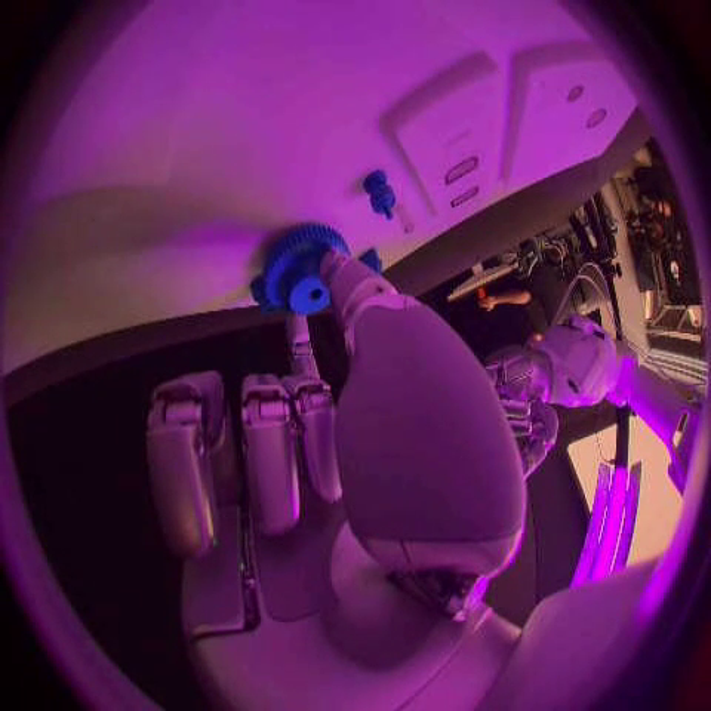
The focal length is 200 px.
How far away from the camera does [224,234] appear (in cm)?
8.3

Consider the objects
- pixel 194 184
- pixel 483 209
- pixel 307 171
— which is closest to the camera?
pixel 194 184

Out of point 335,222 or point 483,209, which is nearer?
point 335,222

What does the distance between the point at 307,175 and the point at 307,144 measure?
0.051ft

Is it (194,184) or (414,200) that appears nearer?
(194,184)

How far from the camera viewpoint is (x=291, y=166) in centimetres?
6.8

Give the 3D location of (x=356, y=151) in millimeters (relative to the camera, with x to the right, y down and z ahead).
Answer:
(3, -75, 73)

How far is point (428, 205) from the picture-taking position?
0.432 feet

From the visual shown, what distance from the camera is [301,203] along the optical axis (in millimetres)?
92

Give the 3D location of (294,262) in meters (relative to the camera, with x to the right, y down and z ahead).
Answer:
(-0.035, -0.046, 0.116)

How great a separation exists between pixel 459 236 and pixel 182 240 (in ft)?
0.961

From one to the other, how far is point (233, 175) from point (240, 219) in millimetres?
25

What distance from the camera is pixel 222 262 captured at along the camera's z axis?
0.102 metres

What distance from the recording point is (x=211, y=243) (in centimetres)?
8.3

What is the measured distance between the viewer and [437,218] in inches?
6.28

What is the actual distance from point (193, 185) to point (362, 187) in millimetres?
84

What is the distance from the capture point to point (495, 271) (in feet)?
3.810

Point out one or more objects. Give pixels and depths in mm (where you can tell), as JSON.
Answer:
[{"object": "board", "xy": [222, 132]}, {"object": "gear", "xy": [304, 270]}, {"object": "small blue peg", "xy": [381, 193], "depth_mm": 92}]
